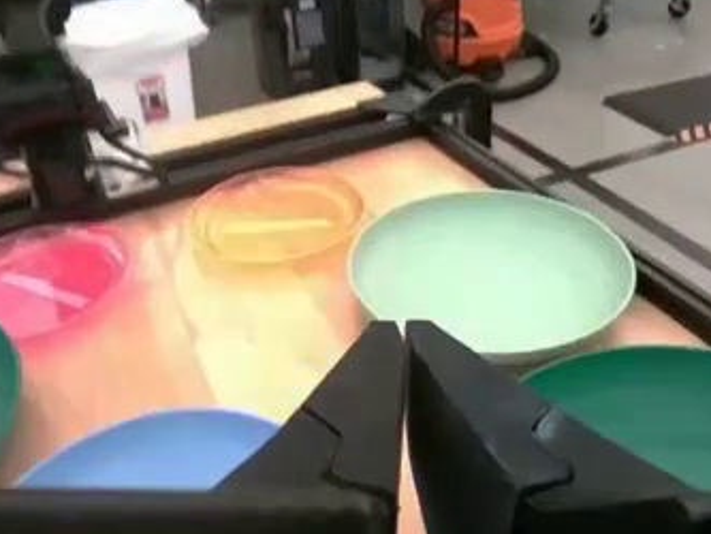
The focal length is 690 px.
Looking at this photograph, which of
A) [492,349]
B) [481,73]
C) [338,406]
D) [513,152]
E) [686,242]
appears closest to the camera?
[338,406]

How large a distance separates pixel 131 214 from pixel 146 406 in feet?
0.83

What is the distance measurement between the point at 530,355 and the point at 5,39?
1.513 ft

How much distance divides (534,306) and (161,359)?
263mm

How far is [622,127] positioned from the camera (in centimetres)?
275.0

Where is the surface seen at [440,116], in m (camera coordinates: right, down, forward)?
(0.089, -0.159, 0.726)

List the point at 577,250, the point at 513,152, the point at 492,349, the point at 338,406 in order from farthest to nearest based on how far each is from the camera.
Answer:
the point at 513,152 > the point at 577,250 > the point at 492,349 > the point at 338,406

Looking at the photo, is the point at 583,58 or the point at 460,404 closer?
the point at 460,404

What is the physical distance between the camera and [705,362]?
40.0cm

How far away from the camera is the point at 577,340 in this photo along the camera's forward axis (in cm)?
42.0

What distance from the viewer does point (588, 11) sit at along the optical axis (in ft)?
13.02

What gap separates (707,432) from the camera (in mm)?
391

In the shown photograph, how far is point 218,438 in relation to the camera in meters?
0.39

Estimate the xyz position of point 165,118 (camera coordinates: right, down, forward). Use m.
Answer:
(-0.686, -0.536, 2.452)

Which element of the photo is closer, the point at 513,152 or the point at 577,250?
the point at 577,250

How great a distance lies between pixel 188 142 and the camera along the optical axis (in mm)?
736

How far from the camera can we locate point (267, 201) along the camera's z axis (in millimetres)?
637

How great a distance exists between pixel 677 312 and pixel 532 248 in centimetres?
11.3

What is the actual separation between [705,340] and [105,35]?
7.288 ft

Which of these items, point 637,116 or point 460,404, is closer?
point 460,404

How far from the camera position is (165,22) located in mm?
2284

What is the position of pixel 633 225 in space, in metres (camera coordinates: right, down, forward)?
(0.871, -0.133, 2.204)

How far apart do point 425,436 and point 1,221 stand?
0.61m
